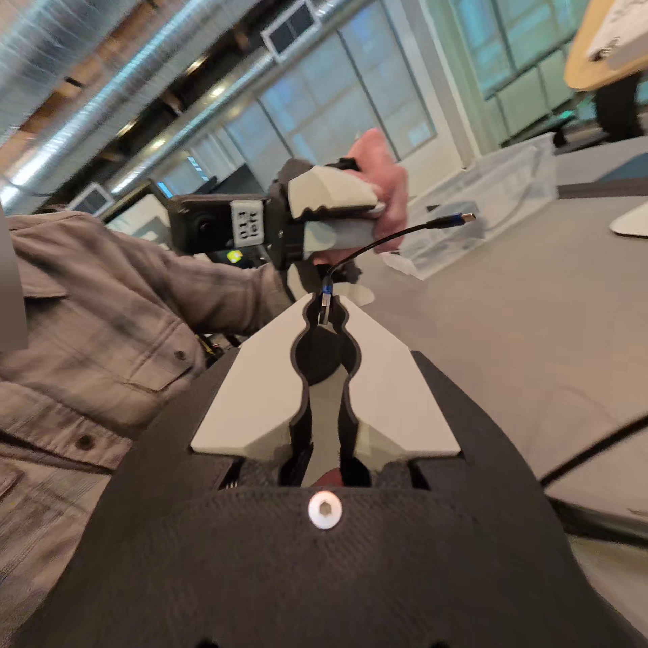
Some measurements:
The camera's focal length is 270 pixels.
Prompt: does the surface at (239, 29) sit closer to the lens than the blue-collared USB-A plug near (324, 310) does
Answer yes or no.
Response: no

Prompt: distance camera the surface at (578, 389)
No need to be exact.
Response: approximately 20 centimetres

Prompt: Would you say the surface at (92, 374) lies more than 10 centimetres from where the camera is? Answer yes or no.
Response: yes

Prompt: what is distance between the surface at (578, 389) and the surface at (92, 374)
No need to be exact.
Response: approximately 43 centimetres

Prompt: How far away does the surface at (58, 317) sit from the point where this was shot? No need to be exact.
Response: approximately 28 centimetres

